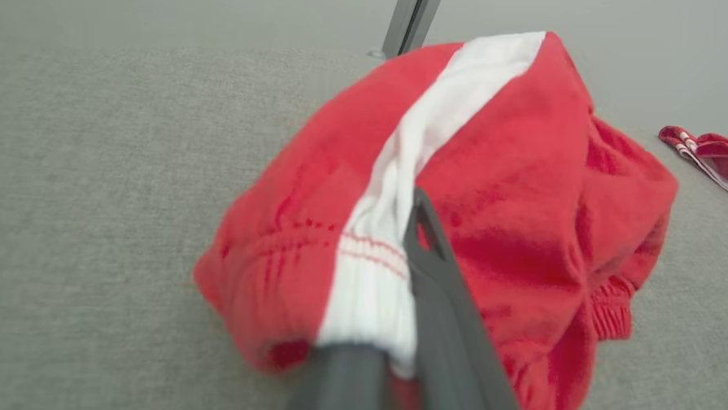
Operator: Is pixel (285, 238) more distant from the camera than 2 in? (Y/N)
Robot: Y
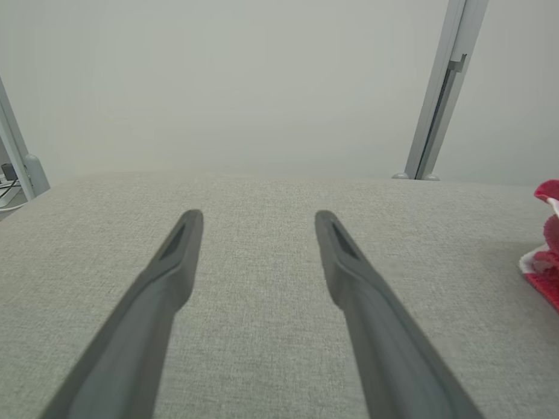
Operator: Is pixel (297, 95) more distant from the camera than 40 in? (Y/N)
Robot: N
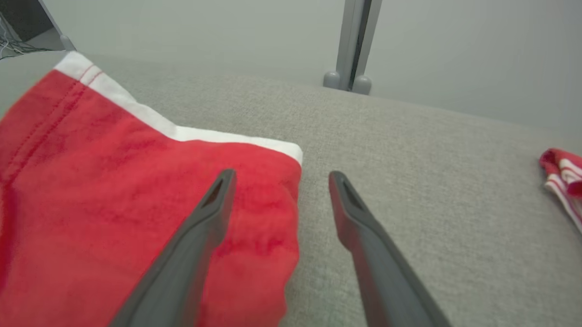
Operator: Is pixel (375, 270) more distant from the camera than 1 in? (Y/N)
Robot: Y
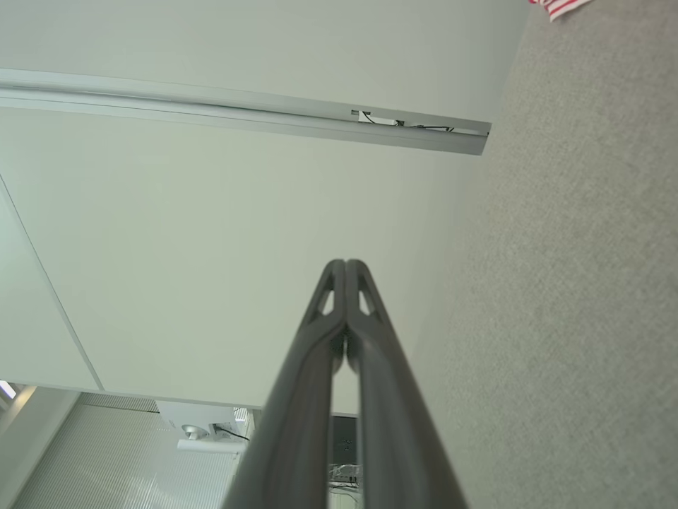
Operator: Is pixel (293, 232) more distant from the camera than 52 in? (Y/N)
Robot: N
